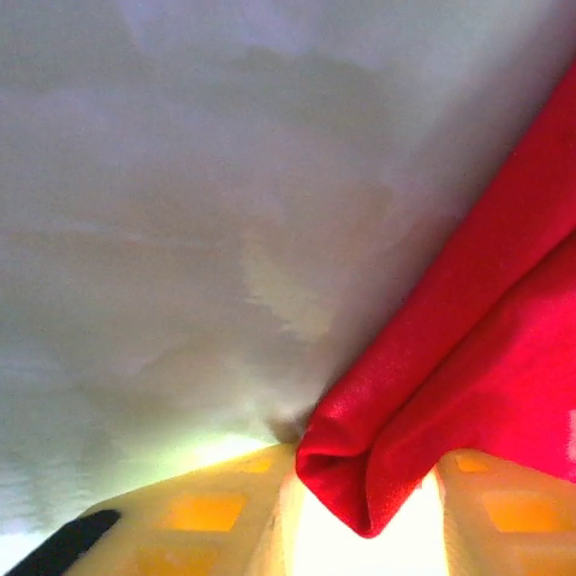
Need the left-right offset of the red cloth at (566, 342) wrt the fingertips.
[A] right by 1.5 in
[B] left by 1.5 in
A
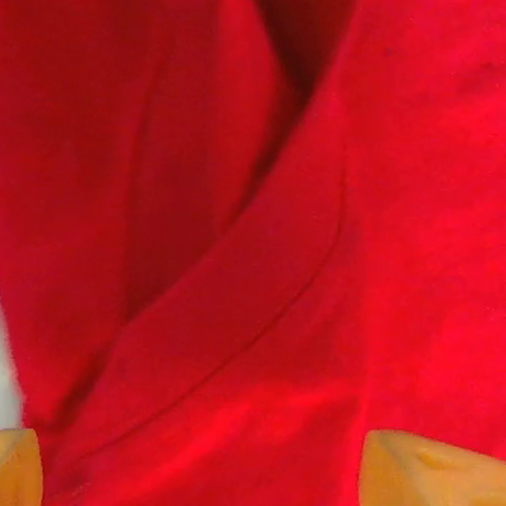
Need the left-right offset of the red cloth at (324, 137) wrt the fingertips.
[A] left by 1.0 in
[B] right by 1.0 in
B
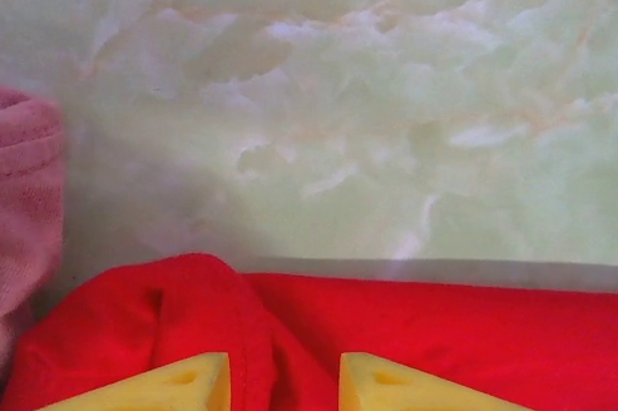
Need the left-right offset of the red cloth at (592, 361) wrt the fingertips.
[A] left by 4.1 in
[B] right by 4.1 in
B
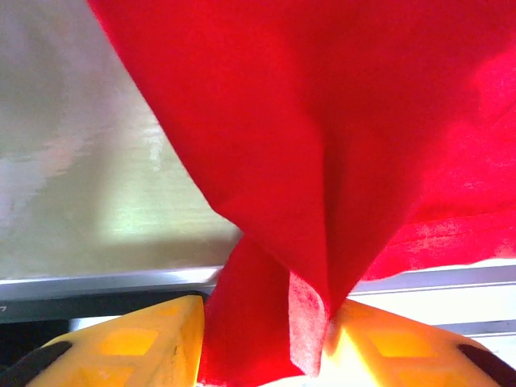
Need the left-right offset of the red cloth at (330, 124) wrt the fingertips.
Right by 0.7 in.
